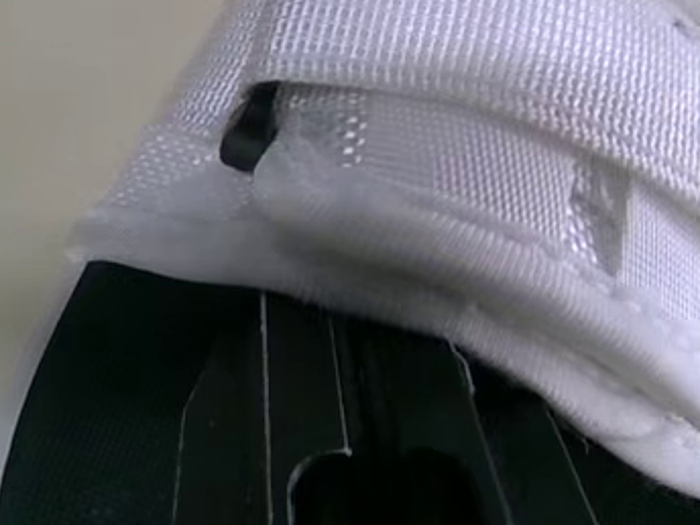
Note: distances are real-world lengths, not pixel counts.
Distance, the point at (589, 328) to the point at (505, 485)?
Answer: 1.6 cm
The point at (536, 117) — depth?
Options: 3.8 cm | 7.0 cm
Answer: 7.0 cm
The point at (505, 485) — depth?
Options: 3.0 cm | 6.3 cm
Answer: 6.3 cm
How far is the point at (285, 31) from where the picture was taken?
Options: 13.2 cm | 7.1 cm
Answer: 7.1 cm
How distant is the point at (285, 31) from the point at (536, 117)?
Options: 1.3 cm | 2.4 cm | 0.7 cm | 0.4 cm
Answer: 2.4 cm
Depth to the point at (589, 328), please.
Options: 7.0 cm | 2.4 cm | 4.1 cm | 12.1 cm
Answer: 7.0 cm
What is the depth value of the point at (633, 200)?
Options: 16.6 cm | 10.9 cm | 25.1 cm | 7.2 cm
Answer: 7.2 cm
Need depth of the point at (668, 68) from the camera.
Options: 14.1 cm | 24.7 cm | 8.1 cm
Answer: 8.1 cm
